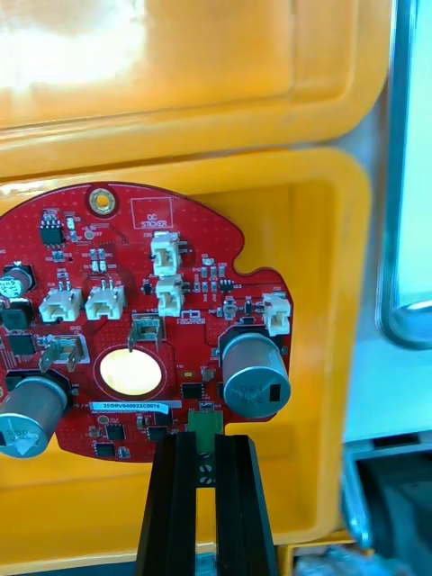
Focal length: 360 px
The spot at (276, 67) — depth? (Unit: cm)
Around 19.7 centimetres.
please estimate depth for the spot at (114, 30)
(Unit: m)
Around 0.186 metres.
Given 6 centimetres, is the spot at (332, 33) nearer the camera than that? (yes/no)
No.
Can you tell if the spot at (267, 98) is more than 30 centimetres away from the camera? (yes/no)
No.
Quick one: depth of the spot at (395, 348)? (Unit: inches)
Around 11.4 inches.
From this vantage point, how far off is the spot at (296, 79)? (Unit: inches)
Around 7.8 inches.
